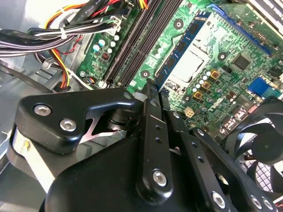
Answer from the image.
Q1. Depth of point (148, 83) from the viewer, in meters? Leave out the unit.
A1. 0.16

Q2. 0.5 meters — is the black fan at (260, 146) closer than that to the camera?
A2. yes

